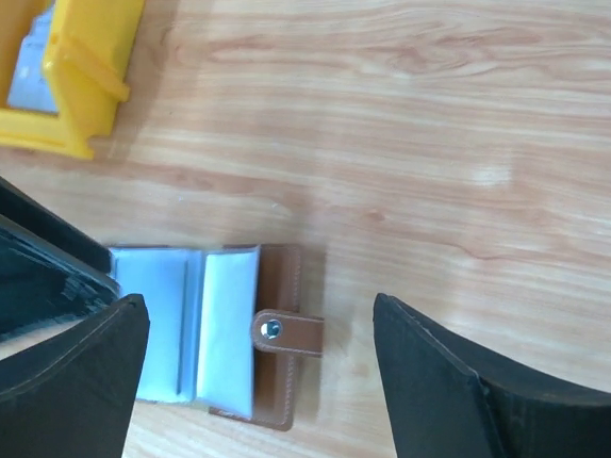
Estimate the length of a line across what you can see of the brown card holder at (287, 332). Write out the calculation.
Physical size: about 8.9 cm
Edges: (251, 423), (301, 271)
Size in the image = sqrt((301 - 251)^2 + (423 - 271)^2) = 160 px
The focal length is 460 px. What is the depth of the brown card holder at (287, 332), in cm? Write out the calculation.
Depth = focal length * physical size / size in the image = 460 * 8.9 / 160 = 25.6 cm
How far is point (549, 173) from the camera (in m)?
0.244
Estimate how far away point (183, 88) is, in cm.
32.7
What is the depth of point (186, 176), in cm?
31.6
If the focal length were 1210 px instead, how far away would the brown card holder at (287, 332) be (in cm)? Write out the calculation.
Depth = focal length * physical size / size in the image = 1210 * 8.9 / 160 = 67.3 cm
